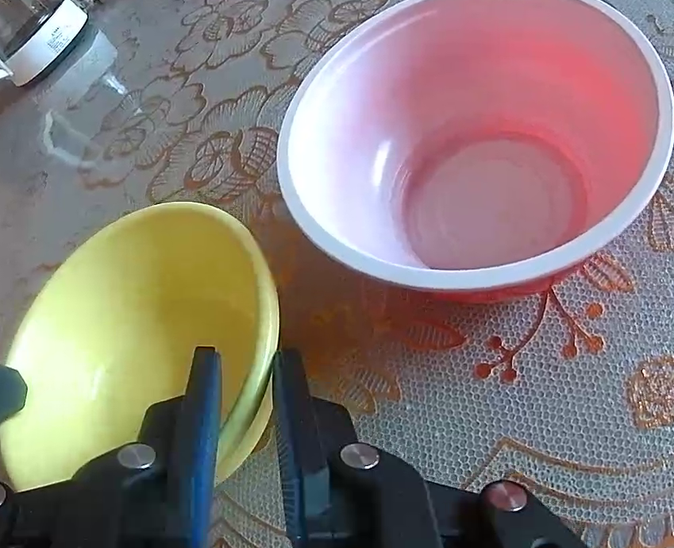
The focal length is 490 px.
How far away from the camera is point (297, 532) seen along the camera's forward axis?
0.069 meters

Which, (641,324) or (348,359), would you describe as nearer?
(641,324)

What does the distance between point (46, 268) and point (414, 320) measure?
0.234 metres

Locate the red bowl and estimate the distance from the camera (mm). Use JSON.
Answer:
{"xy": [479, 137], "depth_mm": 175}

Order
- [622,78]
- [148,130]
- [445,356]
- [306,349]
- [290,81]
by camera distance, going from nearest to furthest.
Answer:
[622,78], [445,356], [306,349], [290,81], [148,130]

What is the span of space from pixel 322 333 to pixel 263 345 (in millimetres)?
49

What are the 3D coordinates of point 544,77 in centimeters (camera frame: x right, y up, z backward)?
(7.2, 6.3, -14.4)

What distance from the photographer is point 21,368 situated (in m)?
0.158

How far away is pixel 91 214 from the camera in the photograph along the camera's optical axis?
0.272 metres

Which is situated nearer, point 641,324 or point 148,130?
point 641,324

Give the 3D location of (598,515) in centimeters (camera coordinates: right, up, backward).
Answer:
(7.3, -6.5, -10.6)

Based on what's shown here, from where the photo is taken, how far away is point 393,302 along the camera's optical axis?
0.164 m

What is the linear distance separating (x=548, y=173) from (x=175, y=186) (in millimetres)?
185

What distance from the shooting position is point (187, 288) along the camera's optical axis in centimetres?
17.8

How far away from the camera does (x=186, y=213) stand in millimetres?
161

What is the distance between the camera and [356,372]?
15.7cm

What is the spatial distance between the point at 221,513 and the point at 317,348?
0.066 meters

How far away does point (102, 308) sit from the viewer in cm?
18.0
